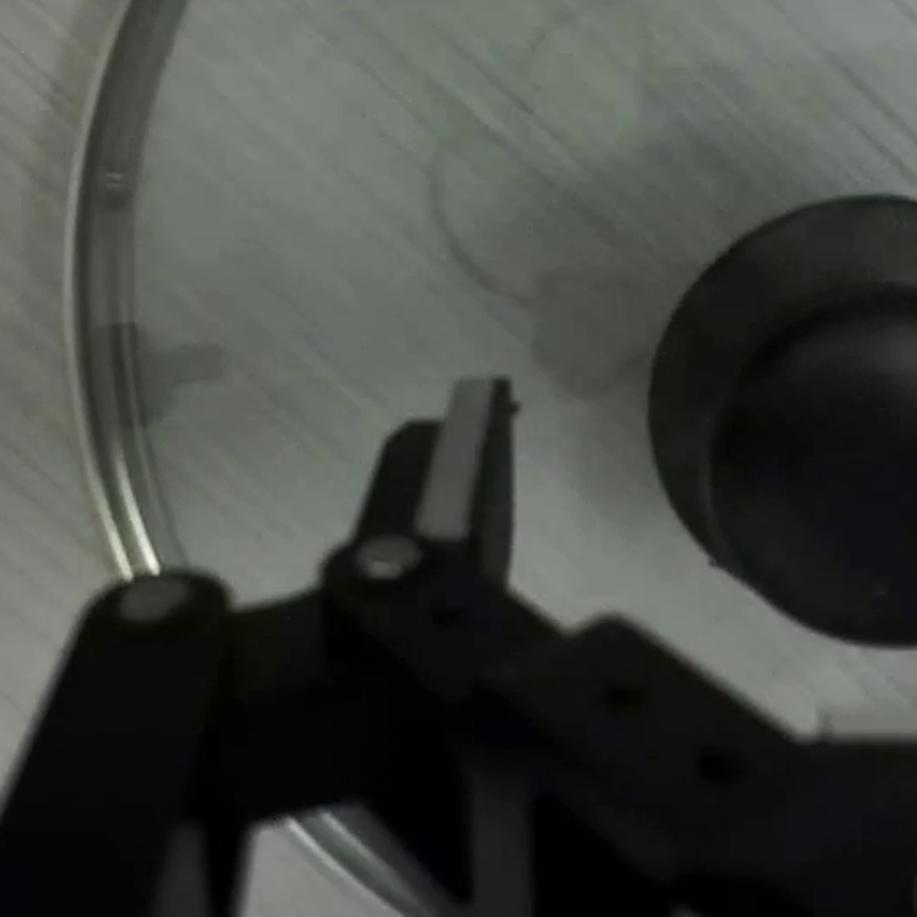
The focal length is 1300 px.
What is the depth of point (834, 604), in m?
0.163
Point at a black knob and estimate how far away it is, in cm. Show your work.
Location: (878, 388)
Opposite edges: (831, 635), (914, 202)
Size in pixels = sqrt((914 - 831)**2 + (635 - 202)**2) = 441 px
Real size ~ 5.8 cm
Depth = focal length * real size / size in pixels = 1300 * 5.8 / 441 = 17.1 cm
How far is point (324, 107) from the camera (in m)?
0.209
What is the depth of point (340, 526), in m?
0.225
